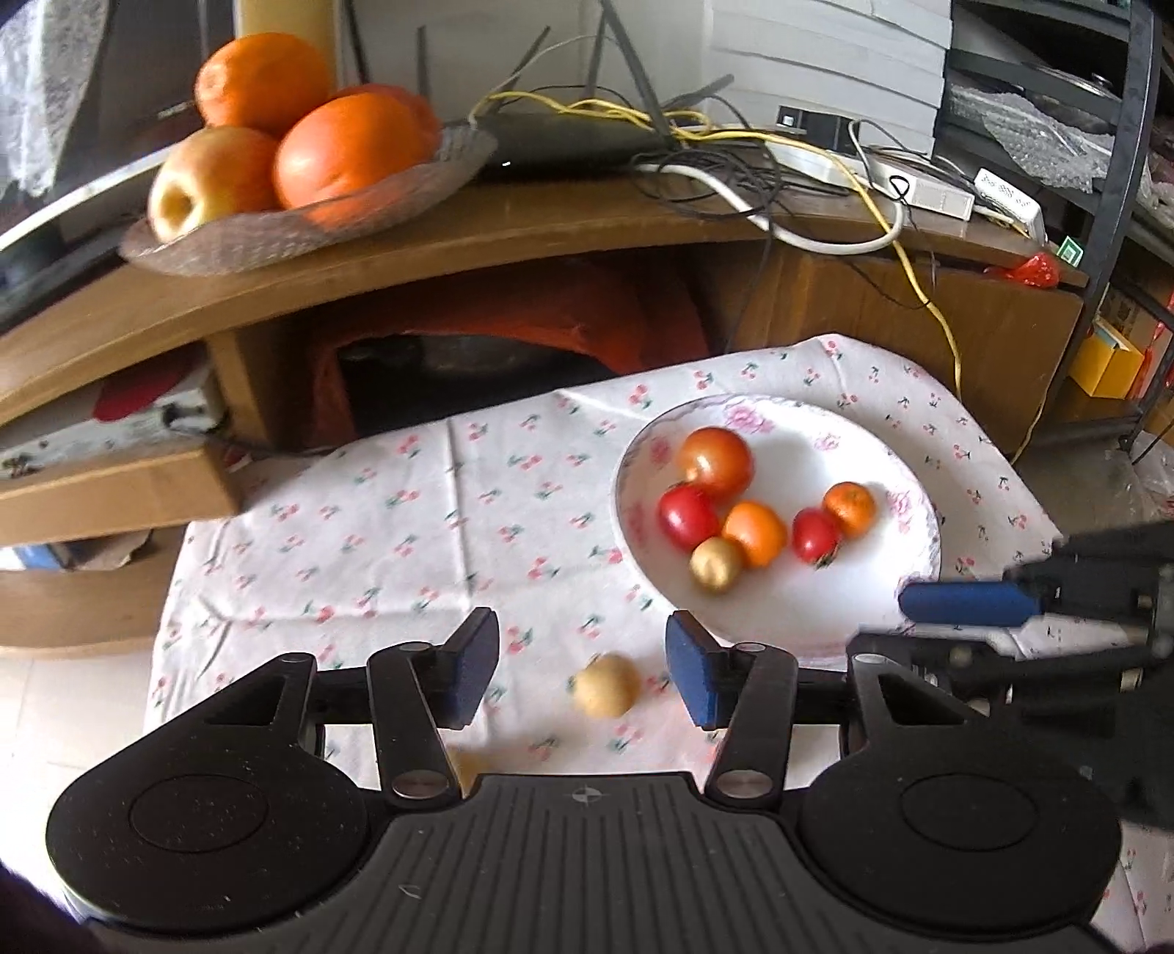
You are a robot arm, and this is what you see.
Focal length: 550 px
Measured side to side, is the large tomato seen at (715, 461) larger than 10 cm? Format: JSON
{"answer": false}
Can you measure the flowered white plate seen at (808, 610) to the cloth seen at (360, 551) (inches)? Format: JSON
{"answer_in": 10}
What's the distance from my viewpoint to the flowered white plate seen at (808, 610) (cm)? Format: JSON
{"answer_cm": 26}
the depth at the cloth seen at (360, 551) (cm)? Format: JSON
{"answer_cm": 29}
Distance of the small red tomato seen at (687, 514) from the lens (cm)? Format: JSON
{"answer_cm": 27}
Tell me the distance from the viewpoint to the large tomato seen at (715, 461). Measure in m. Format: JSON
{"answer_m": 0.28}
